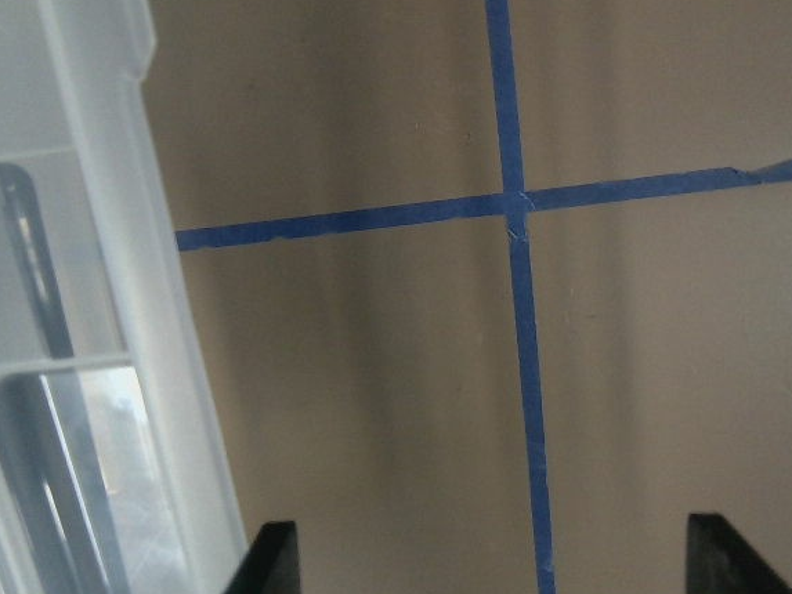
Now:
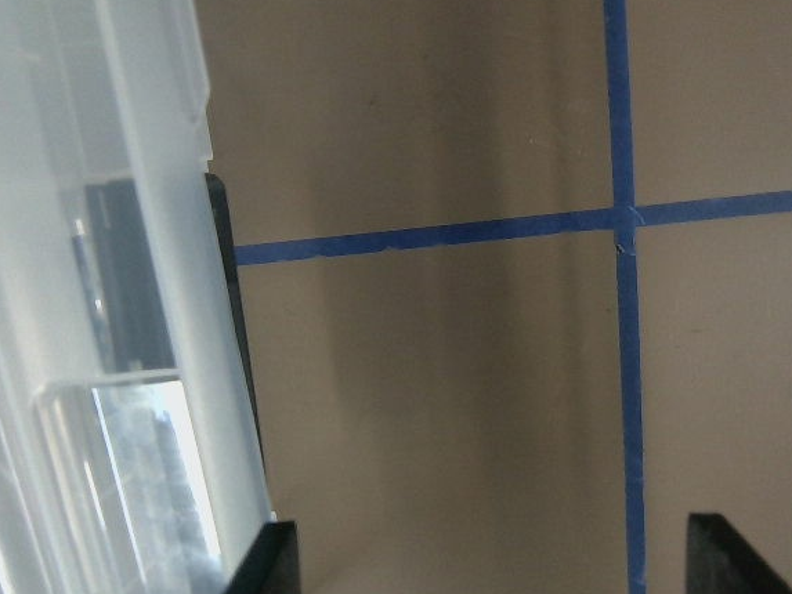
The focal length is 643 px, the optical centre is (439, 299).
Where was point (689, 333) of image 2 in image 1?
[585, 319]
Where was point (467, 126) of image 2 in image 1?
[351, 111]
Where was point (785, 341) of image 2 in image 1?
[681, 326]
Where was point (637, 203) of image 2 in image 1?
[527, 188]
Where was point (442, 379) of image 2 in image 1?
[340, 369]
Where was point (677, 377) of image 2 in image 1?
[576, 363]
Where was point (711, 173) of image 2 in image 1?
[599, 157]
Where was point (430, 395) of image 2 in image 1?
[328, 387]
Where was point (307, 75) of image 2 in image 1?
[184, 60]
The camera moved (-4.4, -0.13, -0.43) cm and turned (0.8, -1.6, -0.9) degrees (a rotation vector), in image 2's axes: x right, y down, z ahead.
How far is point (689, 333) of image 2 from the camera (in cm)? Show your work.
Same point in image 1: (585, 319)
Lens distortion: small
With the camera's turn undone = (585, 319) rotated by (-0.8, 1.6, 0.9) degrees = (604, 331)
Parallax in x = 604 - 689 = -85 px
Pixels from centre = 604 - 439 = 165 px
Depth = (focal length * move right - pixels from centre * move ahead) / parallax = (643 * (-4.4) - 165 * (-0.43)) / (-85) = (-2829.2 - (-70.95)) / (-85) = -2758.25 / (-85) = 32.5 cm
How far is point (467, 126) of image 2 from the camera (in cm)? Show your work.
Same point in image 1: (351, 111)
Lens distortion: small
With the camera's turn undone = (351, 111) rotated by (-0.8, 1.6, 0.9) degrees = (372, 120)
Parallax in x = 372 - 467 = -95 px
Pixels from centre = 372 - 439 = -67 px
Depth = (focal length * move right - pixels from centre * move ahead) / parallax = (643 * (-4.4) - (-67) * (-0.43)) / (-95) = (-2829.2 - 28.81) / (-95) = -2858.01 / (-95) = 30.1 cm
